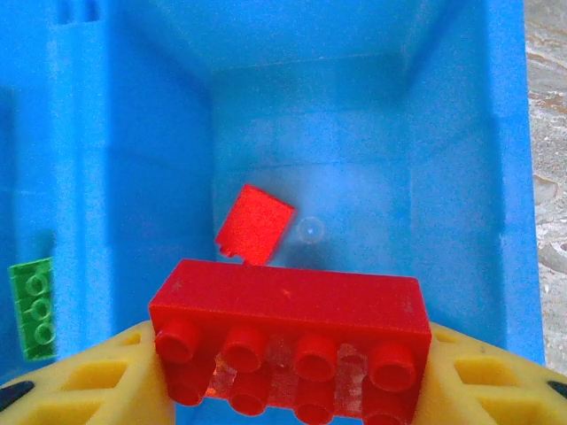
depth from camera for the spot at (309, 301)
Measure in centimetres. ~7.9 cm.
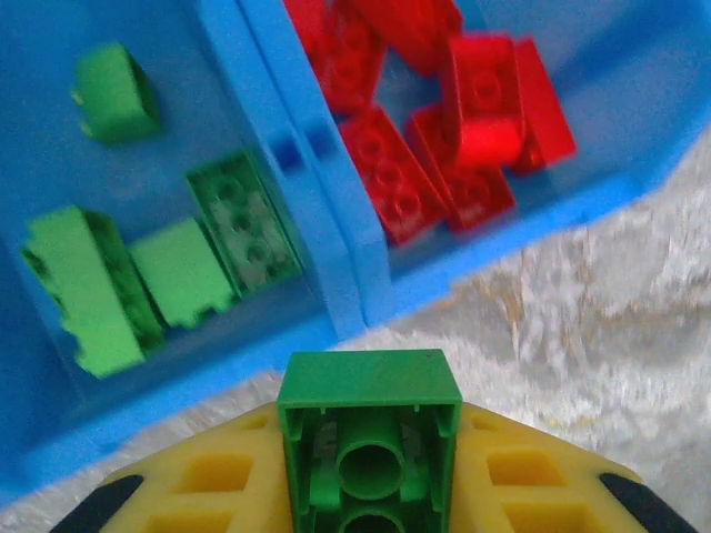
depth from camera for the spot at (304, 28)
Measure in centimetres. ~19.9 cm.
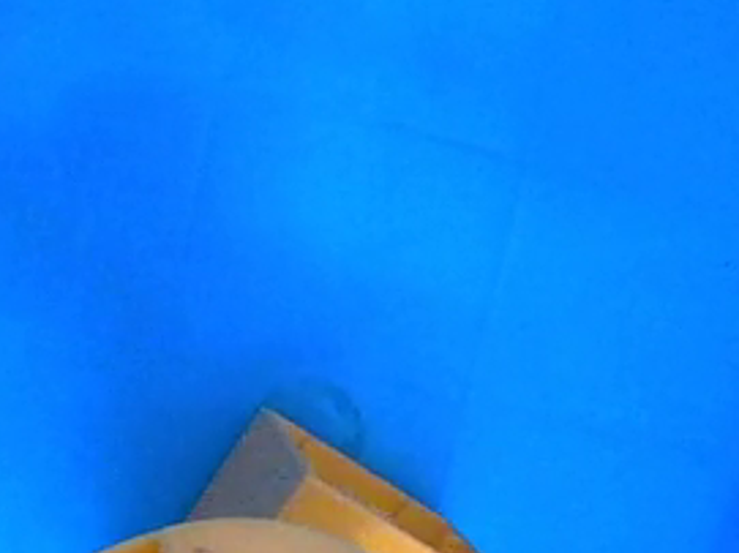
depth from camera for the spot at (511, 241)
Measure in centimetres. ~14.8 cm.
